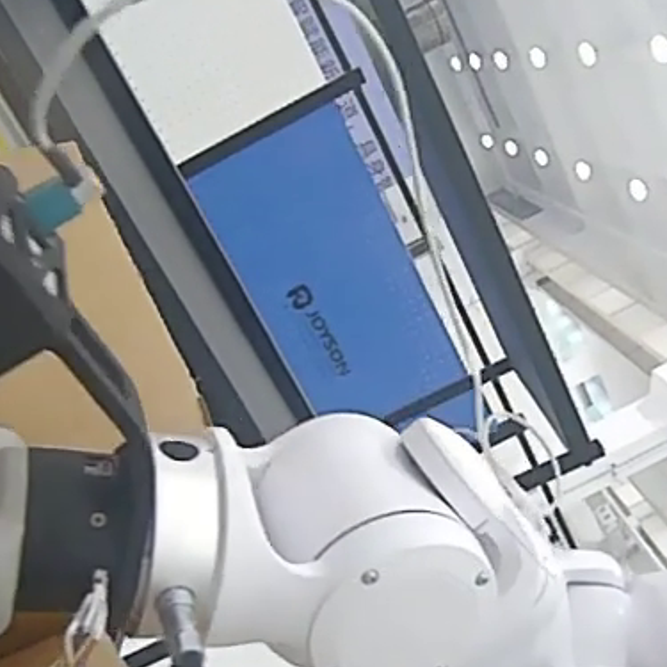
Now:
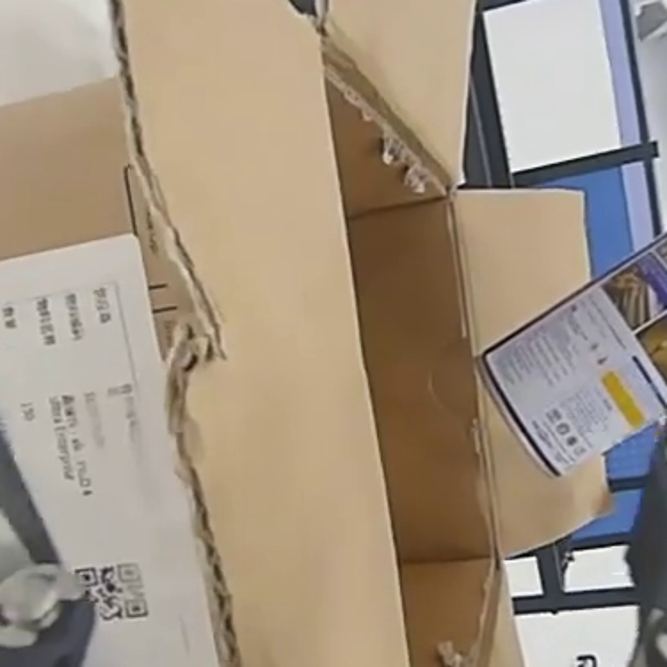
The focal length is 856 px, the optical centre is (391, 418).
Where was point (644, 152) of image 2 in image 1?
[350, 81]
